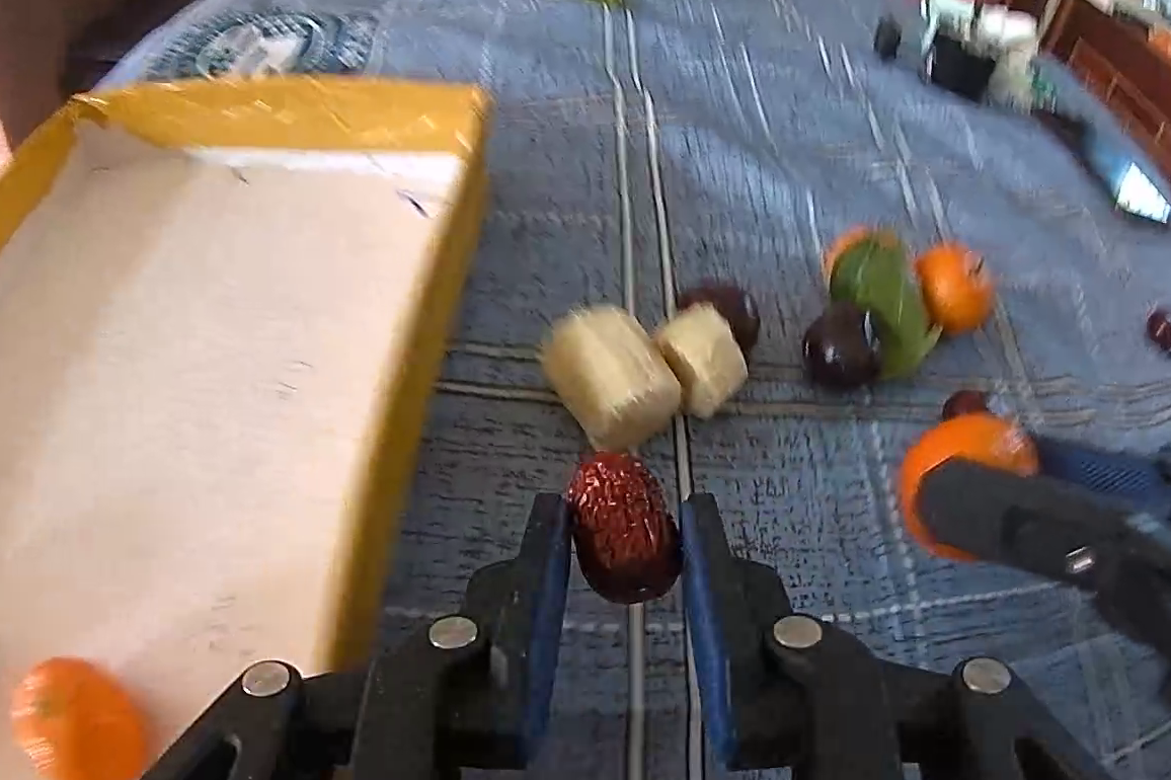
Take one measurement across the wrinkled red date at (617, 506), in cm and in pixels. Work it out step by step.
True size ~ 3.1 cm
Endpoints: (603, 451), (643, 602)
Size in the image = sqrt((643 - 603)**2 + (602 - 451)**2) = 156 px
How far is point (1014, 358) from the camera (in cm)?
23.5
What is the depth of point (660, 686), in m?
0.139
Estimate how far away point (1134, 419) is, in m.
0.223
